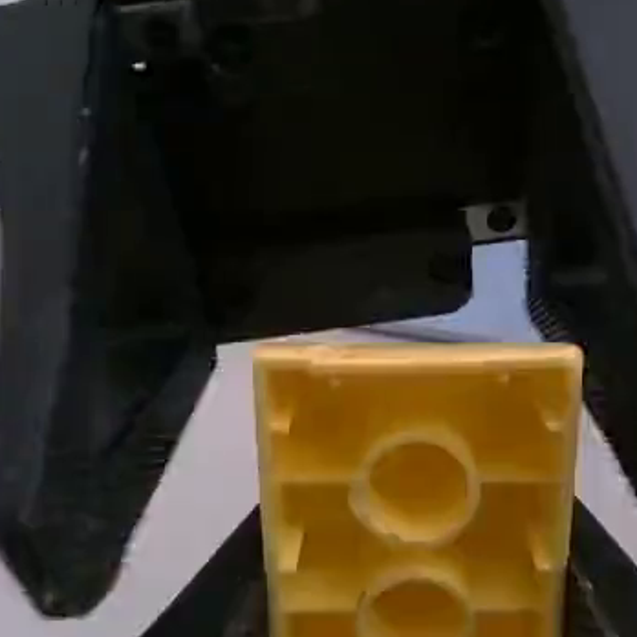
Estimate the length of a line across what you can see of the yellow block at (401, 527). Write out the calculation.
Physical size ≈ 3.0 cm
Opposite edges: (264, 527), (568, 527)
Size in the image = 568 - 264 = 304 px
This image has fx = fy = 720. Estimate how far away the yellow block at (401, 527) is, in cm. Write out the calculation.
Distance = focal length * physical size / size in the image = 720 * 3.0 / 304 = 7.1 cm
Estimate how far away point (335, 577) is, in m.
0.072
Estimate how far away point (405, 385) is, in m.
0.070
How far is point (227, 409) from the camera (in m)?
0.520
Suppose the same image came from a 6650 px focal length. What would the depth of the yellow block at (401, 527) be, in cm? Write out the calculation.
Distance = focal length * physical size / size in the image = 6650 * 3.0 / 304 = 65.6 cm
